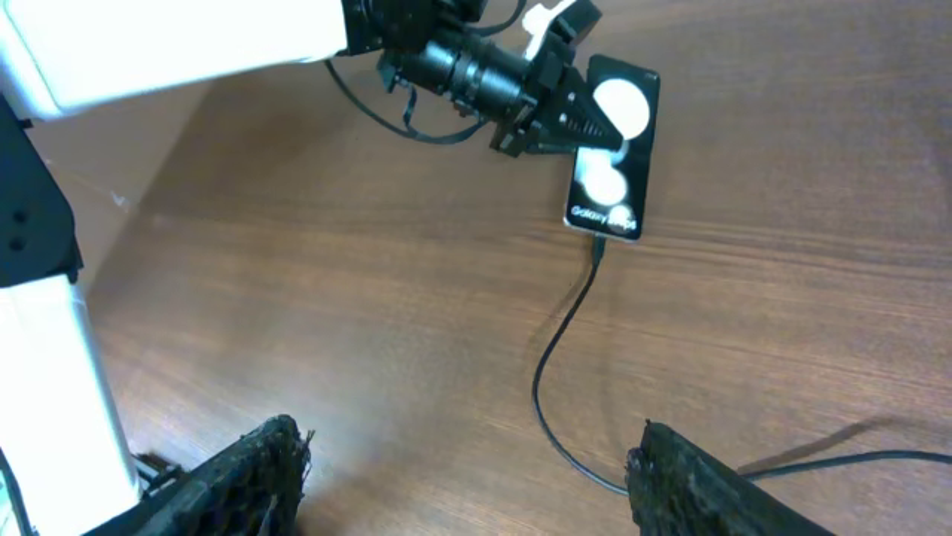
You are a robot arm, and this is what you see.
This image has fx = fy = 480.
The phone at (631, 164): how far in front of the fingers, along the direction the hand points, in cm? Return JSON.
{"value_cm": 35.0}

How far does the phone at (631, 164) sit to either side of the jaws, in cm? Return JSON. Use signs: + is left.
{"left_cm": -13.7}

